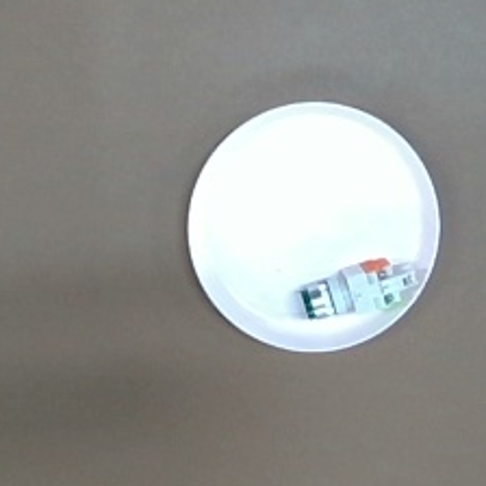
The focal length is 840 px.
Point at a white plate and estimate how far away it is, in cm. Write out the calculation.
Pixel: (311, 189)
Opposite edges: (189, 226), (439, 226)
Size in pixels = 439 − 189 = 250 px
Physical size ≈ 18.5 cm
Depth = focal length × physical size / size in pixels = 840 × 18.5 / 250 = 62.2 cm
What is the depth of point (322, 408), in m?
0.649
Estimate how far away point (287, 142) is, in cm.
62.2
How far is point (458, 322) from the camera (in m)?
0.639
